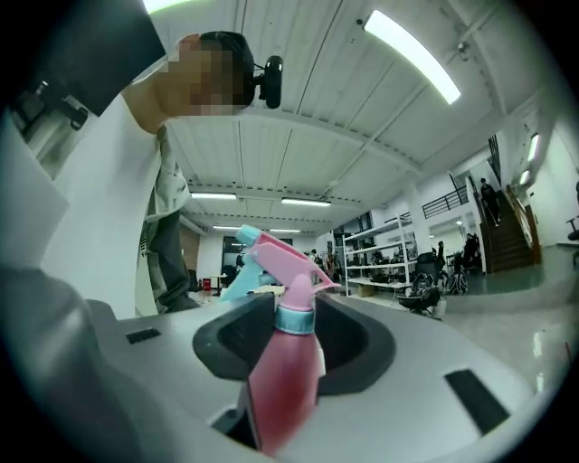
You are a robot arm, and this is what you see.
### Tell me how far into the scene the point at x=304, y=237 sits, measured from the camera.
(A) 3.05 metres
(B) 16.86 metres
(C) 5.40 metres
(D) 9.54 metres
(C)

### Tell me how far into the scene the point at x=283, y=279 sits, measured from the camera.
(A) 0.11 metres
(B) 0.22 metres
(C) 0.05 metres
(A)

### Tell me how far into the scene the point at x=185, y=250 sits, measured from the camera.
(A) 8.42 metres
(B) 4.02 metres
(C) 0.92 metres
(D) 1.92 metres
(B)

### Tell me how far into the scene the point at x=334, y=130 sits, measured from the camera.
(A) 1.49 metres
(B) 5.39 metres
(C) 2.84 metres
(A)

### Tell me how far into the scene the point at x=205, y=240 sits, measured from the camera.
(A) 2.36 metres
(B) 4.81 metres
(B)

### Tell me how far into the scene the point at x=294, y=274 sits, measured from the camera.
(A) 0.21 metres
(B) 0.29 metres
(C) 0.15 metres
(D) 0.10 metres
(D)

